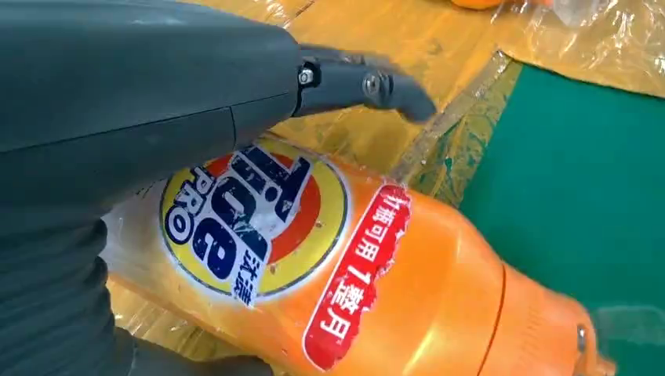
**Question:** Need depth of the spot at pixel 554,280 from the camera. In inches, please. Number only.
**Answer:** 6.3

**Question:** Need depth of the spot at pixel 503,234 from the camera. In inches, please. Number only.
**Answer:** 6.7

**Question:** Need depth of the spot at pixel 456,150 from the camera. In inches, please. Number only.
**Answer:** 7.6

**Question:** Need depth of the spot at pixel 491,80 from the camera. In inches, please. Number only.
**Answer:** 8.6

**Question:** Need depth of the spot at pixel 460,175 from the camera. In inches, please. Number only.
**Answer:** 7.3

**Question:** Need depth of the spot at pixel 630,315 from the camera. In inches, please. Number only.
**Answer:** 5.8

